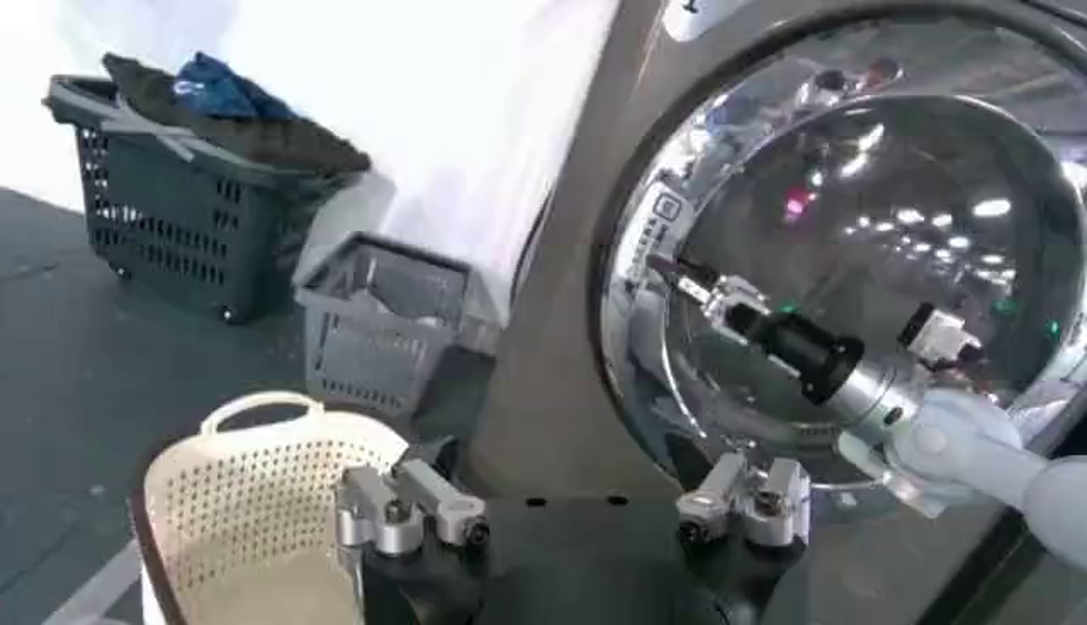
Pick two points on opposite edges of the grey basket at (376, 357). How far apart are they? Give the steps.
Real size ≈ 24.1 cm
Edge pixels: (303, 304), (448, 346)
Size in pixels = √((448 - 303)² + (346 - 304)²) = 151 px
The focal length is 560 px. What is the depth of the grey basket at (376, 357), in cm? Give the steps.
Depth = focal length · real size / size in pixels = 560 · 24.1 / 151 = 89.4 cm
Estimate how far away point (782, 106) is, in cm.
52.7
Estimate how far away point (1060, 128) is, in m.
0.528
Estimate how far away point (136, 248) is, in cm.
109.2
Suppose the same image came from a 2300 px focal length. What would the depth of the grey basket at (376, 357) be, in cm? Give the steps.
Depth = focal length · real size / size in pixels = 2300 · 24.1 / 151 = 367.1 cm
